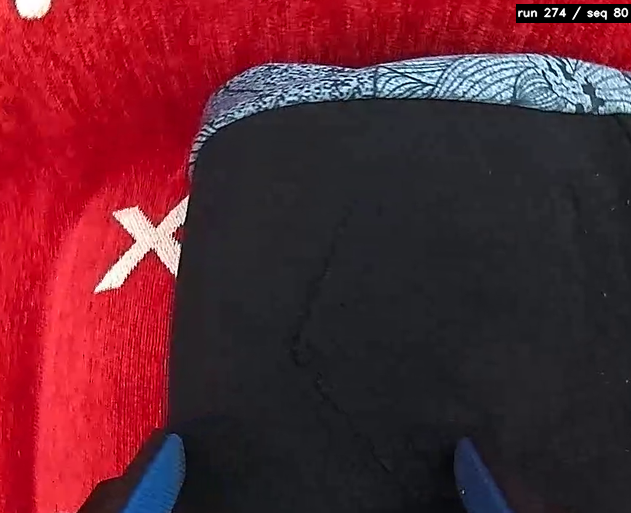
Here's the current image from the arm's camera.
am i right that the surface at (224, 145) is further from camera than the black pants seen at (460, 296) yes
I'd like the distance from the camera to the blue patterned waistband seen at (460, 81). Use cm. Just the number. 17.9
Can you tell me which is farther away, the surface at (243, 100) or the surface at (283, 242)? surface at (243, 100)
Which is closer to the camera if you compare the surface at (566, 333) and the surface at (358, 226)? surface at (566, 333)
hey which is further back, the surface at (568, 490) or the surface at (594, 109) surface at (594, 109)
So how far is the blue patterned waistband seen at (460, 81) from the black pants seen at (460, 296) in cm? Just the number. 10.3
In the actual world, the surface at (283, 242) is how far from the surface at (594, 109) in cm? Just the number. 15.6
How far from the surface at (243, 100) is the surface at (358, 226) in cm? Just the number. 8.8
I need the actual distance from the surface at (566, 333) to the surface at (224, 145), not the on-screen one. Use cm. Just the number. 14.6
